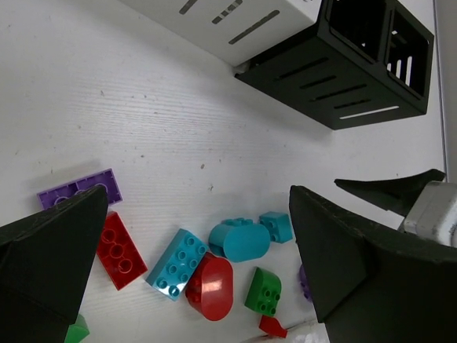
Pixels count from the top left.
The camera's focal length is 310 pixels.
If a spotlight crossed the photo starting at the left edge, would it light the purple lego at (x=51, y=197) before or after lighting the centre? before
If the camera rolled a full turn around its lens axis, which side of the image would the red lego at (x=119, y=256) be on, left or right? left
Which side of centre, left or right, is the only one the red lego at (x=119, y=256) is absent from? right
